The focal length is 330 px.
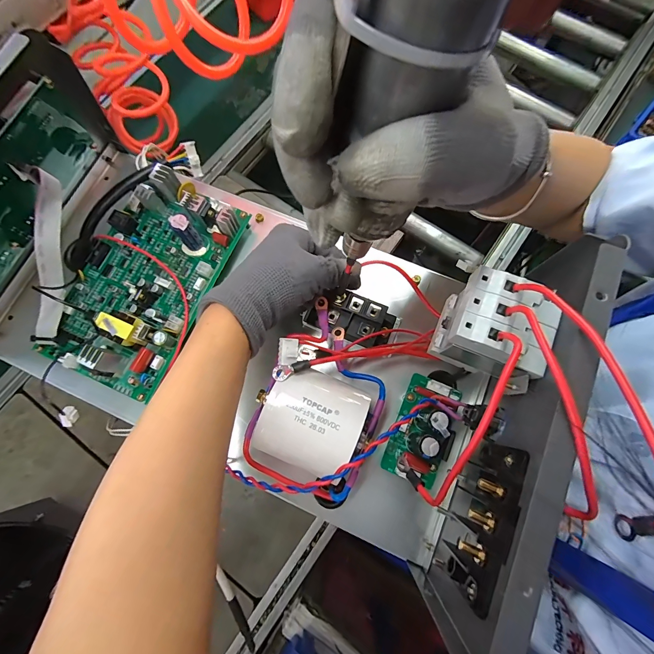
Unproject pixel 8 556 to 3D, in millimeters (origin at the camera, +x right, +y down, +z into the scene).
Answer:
(-400, 288, 413)

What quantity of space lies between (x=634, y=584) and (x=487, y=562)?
65 mm

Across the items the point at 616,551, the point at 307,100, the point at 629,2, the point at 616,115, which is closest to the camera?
the point at 307,100

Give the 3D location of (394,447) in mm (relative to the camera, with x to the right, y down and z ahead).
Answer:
(58, 105, 283)

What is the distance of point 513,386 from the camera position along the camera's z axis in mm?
237

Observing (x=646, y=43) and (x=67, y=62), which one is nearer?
(x=67, y=62)

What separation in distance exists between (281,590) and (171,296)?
550 millimetres

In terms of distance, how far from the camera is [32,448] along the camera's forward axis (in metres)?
0.612

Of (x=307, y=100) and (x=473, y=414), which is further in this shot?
(x=473, y=414)

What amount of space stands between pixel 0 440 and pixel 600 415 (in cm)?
90.1

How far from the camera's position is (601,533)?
0.170 meters

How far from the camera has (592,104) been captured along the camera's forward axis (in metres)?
0.802

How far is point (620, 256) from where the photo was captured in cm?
18.8

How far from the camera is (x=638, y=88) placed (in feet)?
2.500

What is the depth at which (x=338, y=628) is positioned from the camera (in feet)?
1.726

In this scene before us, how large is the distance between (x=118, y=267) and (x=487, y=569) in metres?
0.385

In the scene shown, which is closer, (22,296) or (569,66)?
(22,296)

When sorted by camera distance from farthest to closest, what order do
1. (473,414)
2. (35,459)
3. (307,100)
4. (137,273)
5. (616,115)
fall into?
(616,115)
(35,459)
(137,273)
(473,414)
(307,100)

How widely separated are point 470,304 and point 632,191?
149mm

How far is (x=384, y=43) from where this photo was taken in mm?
85

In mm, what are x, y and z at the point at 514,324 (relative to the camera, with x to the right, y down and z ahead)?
(120, -1, 209)

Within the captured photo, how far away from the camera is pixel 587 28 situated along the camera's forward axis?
0.867 m

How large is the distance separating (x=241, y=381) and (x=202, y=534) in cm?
8.5
